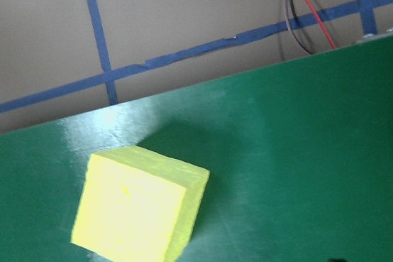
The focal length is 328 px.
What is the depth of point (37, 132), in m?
0.271
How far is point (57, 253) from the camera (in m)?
0.277
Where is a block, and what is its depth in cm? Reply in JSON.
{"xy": [140, 214], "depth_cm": 19.2}
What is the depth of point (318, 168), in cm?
21.9
